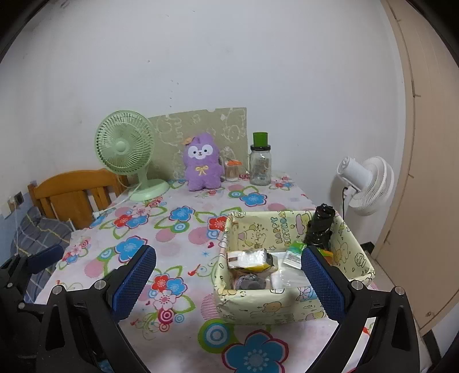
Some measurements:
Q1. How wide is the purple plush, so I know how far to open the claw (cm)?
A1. Measured across, the purple plush comes to 12.7 cm.

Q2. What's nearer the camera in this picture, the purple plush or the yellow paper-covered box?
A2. Of the purple plush and the yellow paper-covered box, the lower depth value goes to the yellow paper-covered box.

